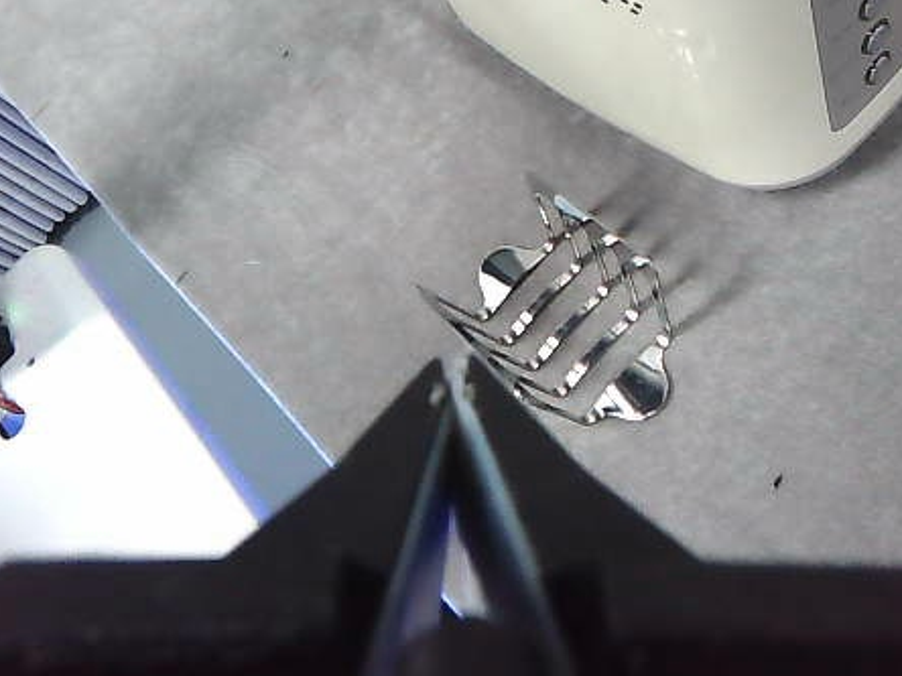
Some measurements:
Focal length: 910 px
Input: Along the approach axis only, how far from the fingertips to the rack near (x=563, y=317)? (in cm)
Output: Around 27.7 centimeters to go.
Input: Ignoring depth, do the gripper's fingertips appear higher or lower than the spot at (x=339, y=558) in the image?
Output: In the image, the gripper's fingertips appear higher than the spot at (x=339, y=558).
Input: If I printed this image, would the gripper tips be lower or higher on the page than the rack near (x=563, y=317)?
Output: The gripper tips are lower in the image.
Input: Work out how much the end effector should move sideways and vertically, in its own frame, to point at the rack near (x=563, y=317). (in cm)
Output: It's 5.1 centimeters to the right and 13.3 centimeters down in the gripper's frame.
